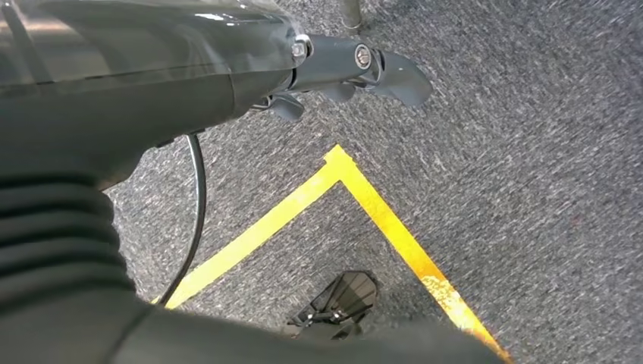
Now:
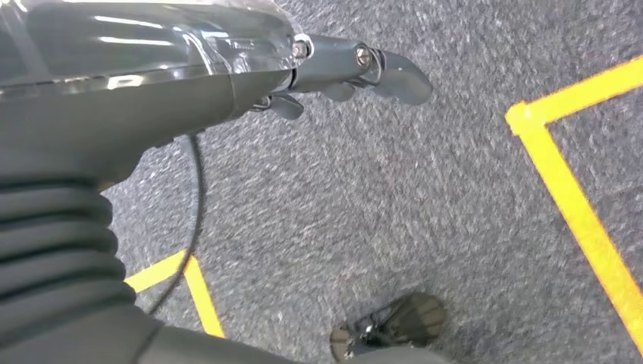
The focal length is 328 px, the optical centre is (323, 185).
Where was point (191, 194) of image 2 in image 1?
hidden
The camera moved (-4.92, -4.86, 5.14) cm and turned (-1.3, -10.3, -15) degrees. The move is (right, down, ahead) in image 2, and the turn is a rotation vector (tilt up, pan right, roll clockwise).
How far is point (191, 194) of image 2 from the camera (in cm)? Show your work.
Match in image 1: hidden, so can't triangulate
Depth by eye: about 82.8 cm
